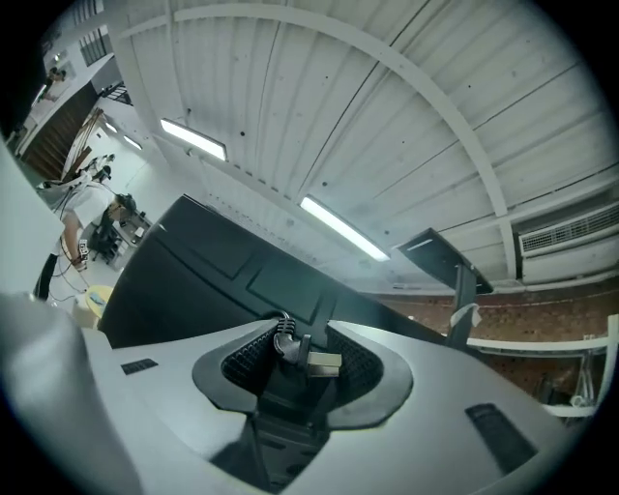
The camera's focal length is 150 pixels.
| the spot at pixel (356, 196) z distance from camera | 163 centimeters |
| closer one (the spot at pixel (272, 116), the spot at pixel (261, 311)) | The spot at pixel (261, 311) |
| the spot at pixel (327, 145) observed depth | 123 centimeters |
